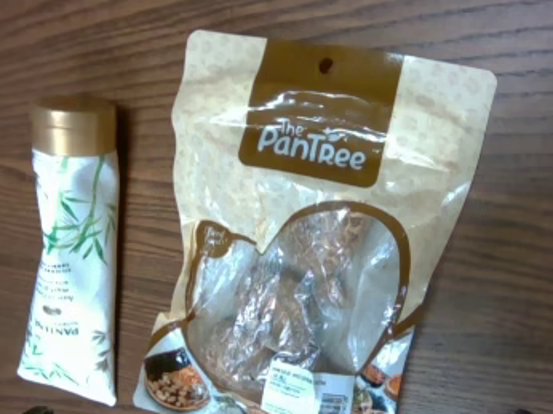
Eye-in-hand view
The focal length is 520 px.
Accounting for perspective, the smaller of the small white label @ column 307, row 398 and the brown PanTree pouch is the small white label.
The side of the image the brown PanTree pouch must move toward to reach the gold cap @ column 74, row 119 is the left.
With the small white label as the reference, the gold cap @ column 74, row 119 lies to the left in the picture.
The vertical direction in the picture that takes the gold cap @ column 74, row 119 to the small white label is down.
Vertical direction in the photo, the brown PanTree pouch to the small white label: down.
